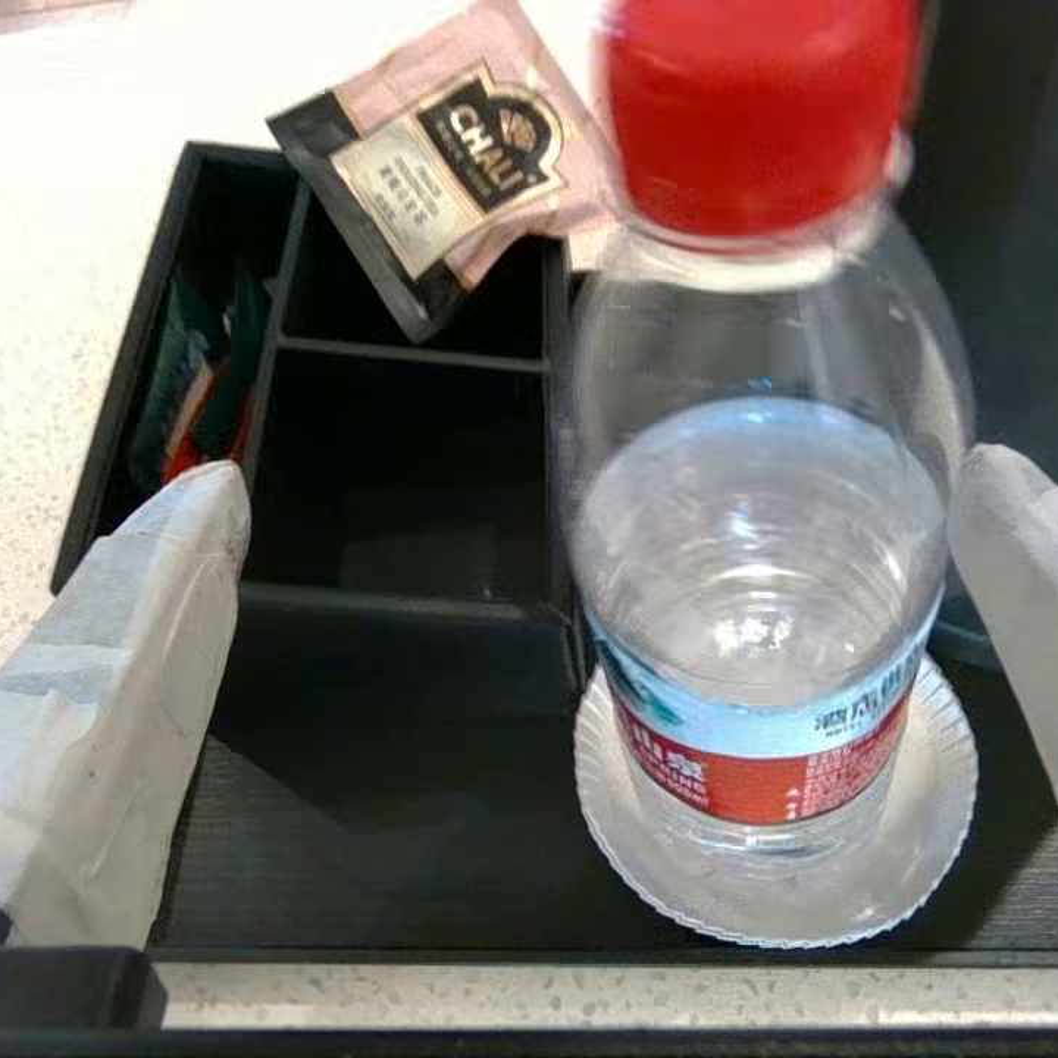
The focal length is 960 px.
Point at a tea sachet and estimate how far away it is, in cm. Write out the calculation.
Position in the image: (441, 162)
Edge pixels: (339, 233), (570, 84)
Apparent size = √((570 − 339)² + (233 − 84)²) = 275 px
Actual size ≈ 9.3 cm
Depth = focal length × actual size ÷ apparent size = 960 × 9.3 ÷ 275 = 32.5 cm
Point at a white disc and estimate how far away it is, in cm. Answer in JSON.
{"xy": [895, 867], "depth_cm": 24.6}
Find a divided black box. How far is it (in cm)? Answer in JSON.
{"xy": [397, 469], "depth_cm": 31.5}
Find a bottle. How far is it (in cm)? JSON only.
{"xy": [764, 588], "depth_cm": 13.8}
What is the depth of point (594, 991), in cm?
25.1
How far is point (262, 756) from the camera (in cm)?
29.3
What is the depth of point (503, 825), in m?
0.27
